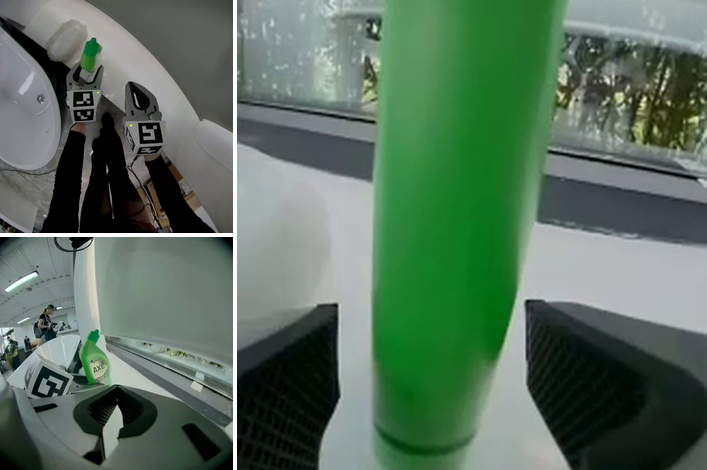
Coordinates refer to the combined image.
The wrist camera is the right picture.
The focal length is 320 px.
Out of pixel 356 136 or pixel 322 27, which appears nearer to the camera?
pixel 356 136

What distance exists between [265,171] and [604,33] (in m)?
0.450

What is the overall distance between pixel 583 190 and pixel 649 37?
0.254m

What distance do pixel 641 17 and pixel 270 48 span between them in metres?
0.592

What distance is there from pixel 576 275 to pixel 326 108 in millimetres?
379

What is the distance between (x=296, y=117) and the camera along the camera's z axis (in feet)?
1.176

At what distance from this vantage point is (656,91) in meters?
0.379

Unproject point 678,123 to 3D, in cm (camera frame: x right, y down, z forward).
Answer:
(28.1, -13.5, 38.9)

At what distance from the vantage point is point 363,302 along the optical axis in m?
0.209

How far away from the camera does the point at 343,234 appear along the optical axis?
0.261 meters

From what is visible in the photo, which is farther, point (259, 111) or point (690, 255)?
point (259, 111)

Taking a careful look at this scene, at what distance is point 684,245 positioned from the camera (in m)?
0.298

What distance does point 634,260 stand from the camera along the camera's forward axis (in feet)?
0.916

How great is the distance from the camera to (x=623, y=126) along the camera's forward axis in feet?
1.316

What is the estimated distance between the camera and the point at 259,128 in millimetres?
336

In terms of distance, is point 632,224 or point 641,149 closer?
point 632,224

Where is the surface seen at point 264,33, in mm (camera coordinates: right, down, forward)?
(-370, -342, 430)
